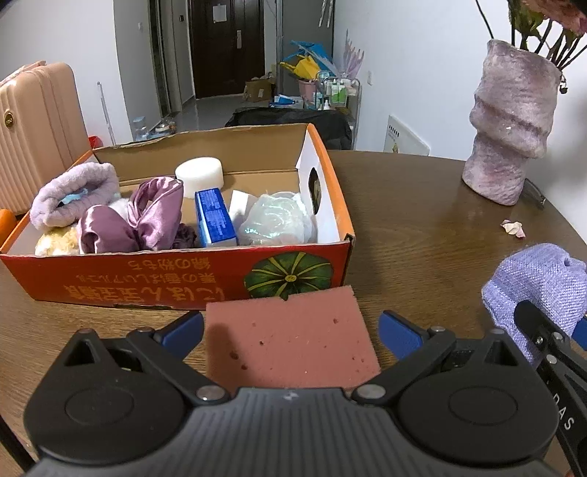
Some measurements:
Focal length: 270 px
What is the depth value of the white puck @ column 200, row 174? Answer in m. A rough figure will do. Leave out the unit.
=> 0.31
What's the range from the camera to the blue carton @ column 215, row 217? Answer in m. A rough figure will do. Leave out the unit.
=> 0.20
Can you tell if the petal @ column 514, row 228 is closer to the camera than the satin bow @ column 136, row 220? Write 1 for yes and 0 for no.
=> 0
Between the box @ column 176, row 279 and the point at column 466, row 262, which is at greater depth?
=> point at column 466, row 262
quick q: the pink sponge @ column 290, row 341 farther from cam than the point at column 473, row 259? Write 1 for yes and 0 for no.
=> 0
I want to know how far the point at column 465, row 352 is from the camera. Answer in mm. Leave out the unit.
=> 80
